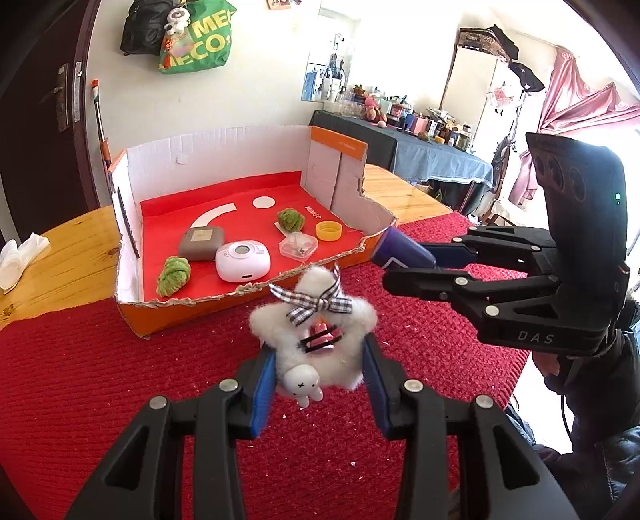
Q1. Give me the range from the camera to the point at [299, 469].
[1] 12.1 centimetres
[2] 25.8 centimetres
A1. 1

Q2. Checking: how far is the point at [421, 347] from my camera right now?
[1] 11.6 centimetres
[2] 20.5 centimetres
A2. 2

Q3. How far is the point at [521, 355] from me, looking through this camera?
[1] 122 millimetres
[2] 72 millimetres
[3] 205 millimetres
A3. 3

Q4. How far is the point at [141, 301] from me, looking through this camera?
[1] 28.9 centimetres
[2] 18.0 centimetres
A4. 2

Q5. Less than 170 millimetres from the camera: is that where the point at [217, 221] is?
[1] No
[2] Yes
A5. 1

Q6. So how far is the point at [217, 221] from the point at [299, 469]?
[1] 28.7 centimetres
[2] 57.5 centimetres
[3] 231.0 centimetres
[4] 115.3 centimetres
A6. 1

